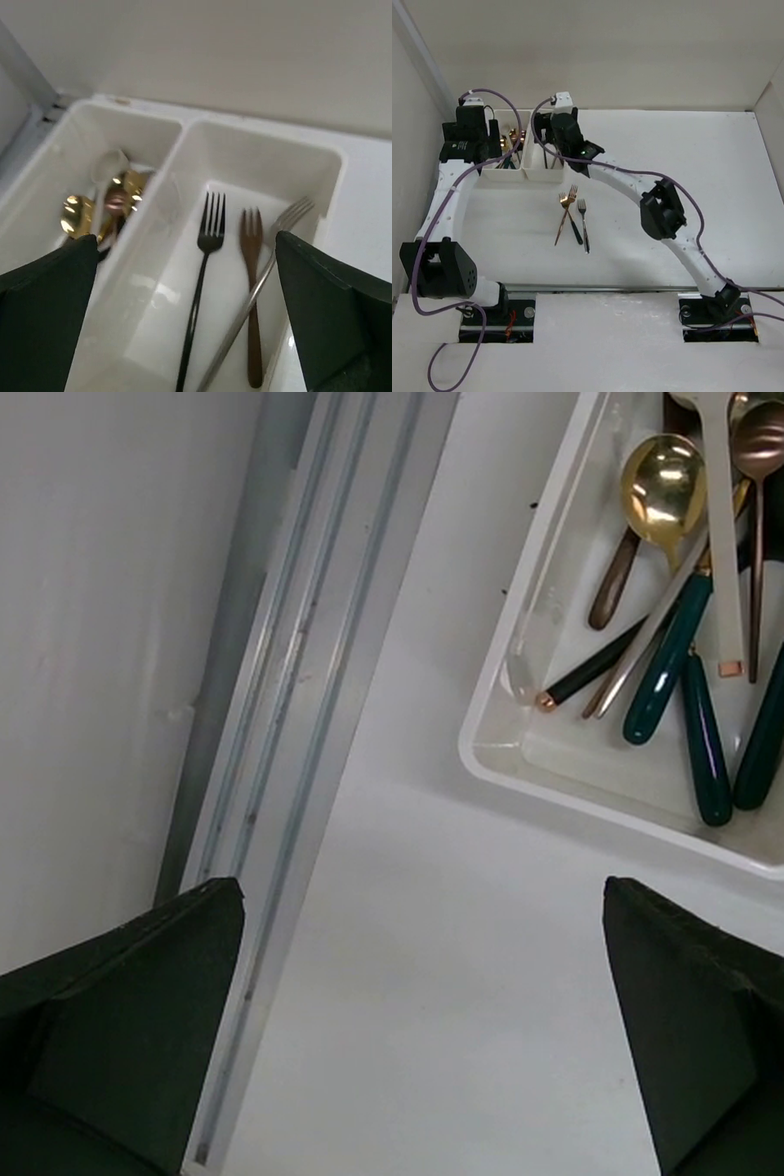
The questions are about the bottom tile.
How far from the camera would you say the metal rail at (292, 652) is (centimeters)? 42.1
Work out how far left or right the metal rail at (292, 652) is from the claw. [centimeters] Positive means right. -8.7
